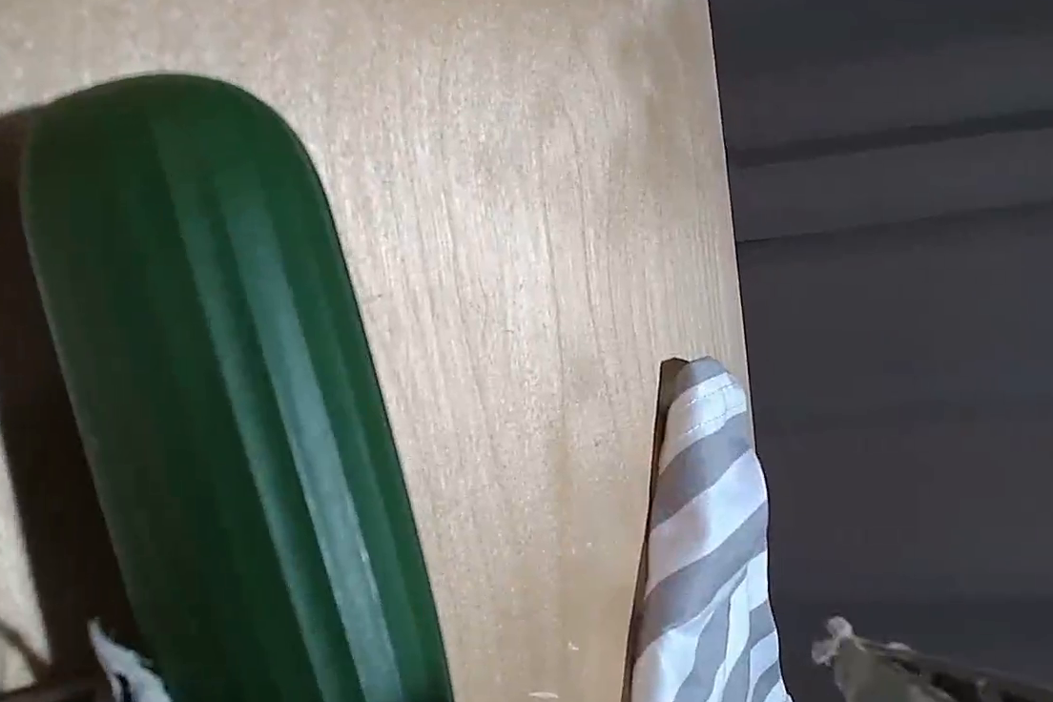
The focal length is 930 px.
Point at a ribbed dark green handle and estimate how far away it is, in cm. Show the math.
Location: (205, 322)
Edges: (128, 591), (411, 512)
Span in the image = sqrt((411 - 128)^2 + (591 - 512)^2) = 294 px
True span: about 2.9 cm
Distance from the camera = focal length * true span / span in the image = 930 * 2.9 / 294 = 9.2 cm
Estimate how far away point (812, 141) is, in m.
0.917
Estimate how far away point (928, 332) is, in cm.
92.5
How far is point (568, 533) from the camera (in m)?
0.221
